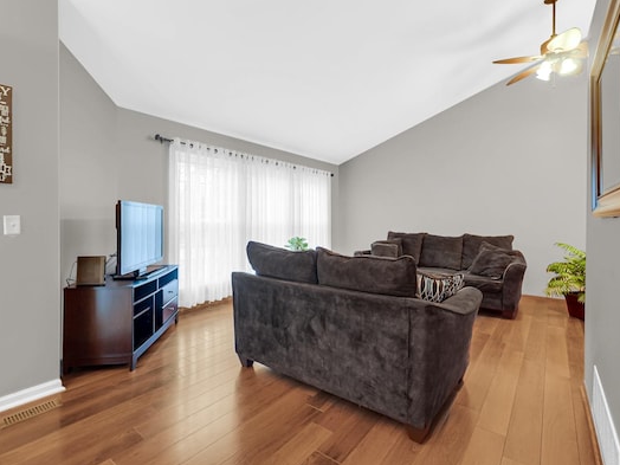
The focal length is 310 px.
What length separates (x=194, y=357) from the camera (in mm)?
2669

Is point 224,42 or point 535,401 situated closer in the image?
point 535,401

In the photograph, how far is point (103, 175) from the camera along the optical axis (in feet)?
10.5

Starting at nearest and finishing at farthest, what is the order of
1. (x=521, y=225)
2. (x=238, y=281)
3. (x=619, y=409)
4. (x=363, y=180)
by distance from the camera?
(x=619, y=409) → (x=238, y=281) → (x=521, y=225) → (x=363, y=180)

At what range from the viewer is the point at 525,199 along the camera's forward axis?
15.2 feet

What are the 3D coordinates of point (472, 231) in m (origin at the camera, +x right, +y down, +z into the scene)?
(2.73, -0.02, 5.11)

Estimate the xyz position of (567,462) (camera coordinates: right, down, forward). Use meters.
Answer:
(1.24, 1.10, 1.46)

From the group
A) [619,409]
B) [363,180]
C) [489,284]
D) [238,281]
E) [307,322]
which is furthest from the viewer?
[363,180]

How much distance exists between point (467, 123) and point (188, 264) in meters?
4.84

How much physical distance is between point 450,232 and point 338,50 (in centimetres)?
359

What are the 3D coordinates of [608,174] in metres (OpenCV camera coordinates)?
(1.31, -0.25, 1.32)

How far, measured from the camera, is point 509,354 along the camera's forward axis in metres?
2.65

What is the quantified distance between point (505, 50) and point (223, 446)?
202 inches

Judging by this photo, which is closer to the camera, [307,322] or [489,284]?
[307,322]

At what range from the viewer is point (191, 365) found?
2541 mm

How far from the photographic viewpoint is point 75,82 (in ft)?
9.07

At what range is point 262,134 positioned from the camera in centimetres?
461

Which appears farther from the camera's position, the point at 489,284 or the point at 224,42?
the point at 489,284

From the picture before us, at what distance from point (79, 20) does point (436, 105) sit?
469 cm

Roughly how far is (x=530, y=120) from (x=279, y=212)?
4.12m

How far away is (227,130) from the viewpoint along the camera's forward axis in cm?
434

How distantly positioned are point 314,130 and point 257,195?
53.0 inches

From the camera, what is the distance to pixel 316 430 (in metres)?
1.74
